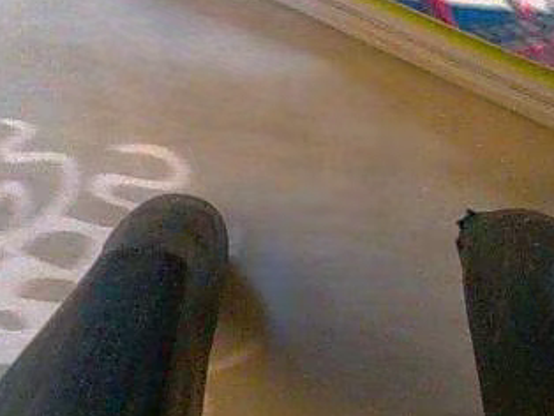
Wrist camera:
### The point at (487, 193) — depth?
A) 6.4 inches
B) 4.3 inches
B

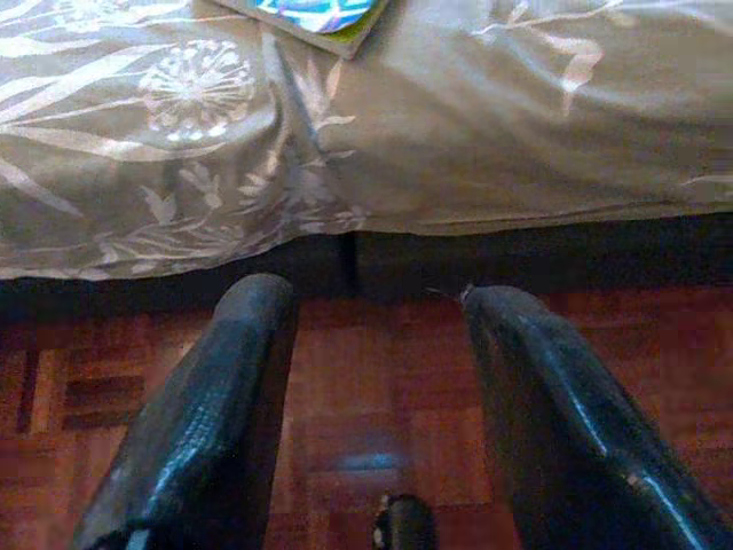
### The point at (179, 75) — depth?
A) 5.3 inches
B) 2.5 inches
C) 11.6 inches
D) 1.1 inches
C

